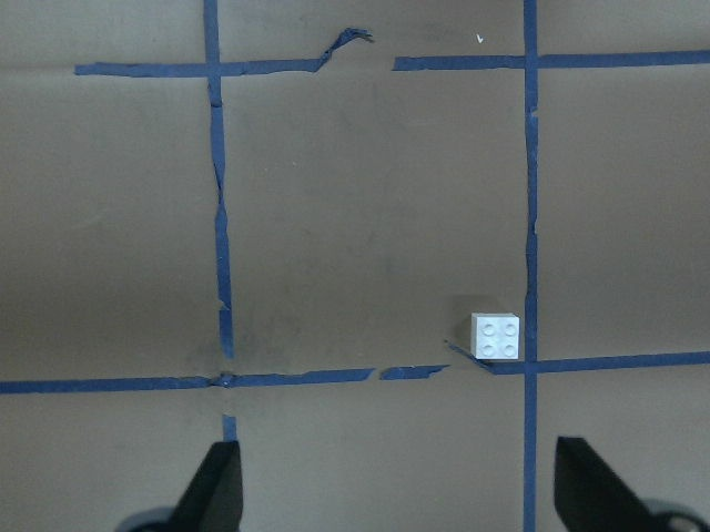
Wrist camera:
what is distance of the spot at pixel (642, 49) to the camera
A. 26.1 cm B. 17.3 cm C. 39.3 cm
C. 39.3 cm
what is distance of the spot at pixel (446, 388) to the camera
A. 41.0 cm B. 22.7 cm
A. 41.0 cm
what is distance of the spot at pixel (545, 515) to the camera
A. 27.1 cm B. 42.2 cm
B. 42.2 cm
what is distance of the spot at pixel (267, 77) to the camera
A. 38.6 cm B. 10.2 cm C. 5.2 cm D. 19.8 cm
A. 38.6 cm
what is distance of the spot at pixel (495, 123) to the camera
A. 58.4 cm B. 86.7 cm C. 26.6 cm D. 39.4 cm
D. 39.4 cm
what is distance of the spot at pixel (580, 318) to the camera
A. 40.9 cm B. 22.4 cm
A. 40.9 cm
